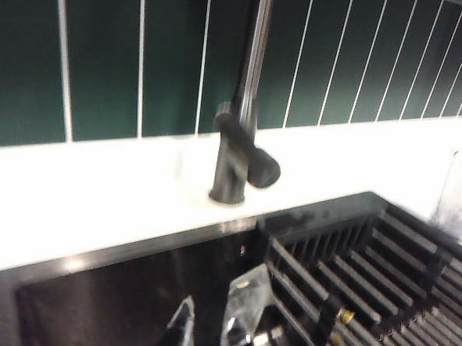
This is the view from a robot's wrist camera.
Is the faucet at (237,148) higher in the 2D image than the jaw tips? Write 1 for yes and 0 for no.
1
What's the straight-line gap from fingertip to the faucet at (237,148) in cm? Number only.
25.7
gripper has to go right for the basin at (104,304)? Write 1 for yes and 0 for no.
0
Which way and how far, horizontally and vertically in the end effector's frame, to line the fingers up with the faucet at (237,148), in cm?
0.1 right, then 6.0 down
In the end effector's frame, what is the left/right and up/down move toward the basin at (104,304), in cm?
12.2 left, then 18.3 down
